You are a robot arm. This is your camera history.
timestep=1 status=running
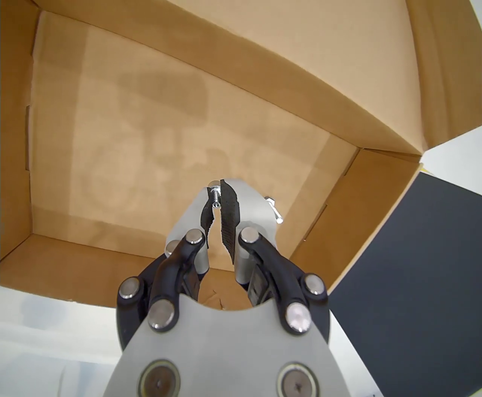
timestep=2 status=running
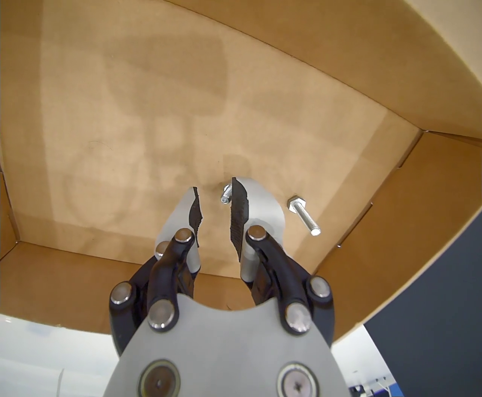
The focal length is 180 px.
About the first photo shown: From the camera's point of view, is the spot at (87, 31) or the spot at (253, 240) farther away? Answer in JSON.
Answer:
{"result": "spot at (87, 31)"}
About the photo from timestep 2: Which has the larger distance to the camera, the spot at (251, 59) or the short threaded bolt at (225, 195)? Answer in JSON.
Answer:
{"result": "short threaded bolt at (225, 195)"}
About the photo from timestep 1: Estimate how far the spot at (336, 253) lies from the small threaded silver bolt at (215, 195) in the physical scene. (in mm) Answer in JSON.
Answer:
{"result_mm": 152}
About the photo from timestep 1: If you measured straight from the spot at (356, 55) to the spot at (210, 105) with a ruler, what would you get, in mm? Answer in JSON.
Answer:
{"result_mm": 115}
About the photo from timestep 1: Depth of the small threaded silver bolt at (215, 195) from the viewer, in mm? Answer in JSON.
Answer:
{"result_mm": 128}
